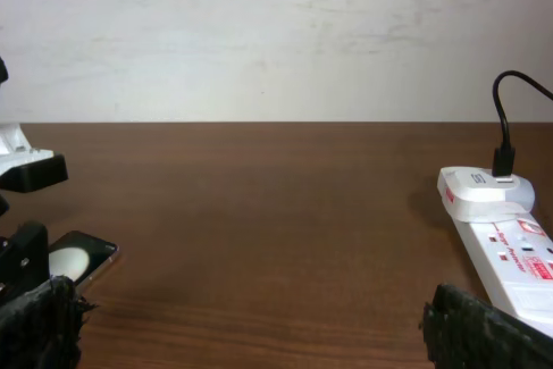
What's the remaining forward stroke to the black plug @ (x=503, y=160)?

233 mm

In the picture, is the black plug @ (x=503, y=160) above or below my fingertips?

Above

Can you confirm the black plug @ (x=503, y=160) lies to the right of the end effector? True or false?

True

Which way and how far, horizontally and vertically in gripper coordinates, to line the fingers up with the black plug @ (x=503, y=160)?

Right by 223 mm and down by 64 mm

